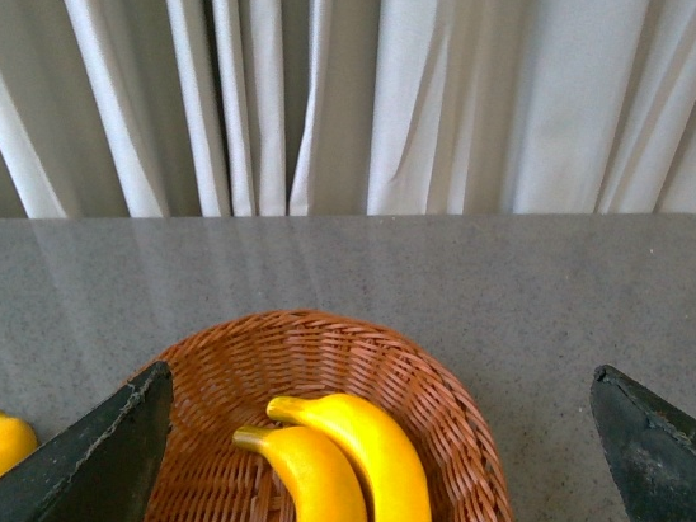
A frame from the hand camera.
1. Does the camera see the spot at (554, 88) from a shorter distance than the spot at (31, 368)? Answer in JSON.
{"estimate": false}
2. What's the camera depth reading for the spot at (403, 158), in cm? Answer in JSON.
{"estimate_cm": 59.6}
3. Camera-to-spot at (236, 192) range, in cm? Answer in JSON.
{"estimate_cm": 64.0}
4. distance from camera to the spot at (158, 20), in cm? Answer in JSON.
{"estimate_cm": 55.2}
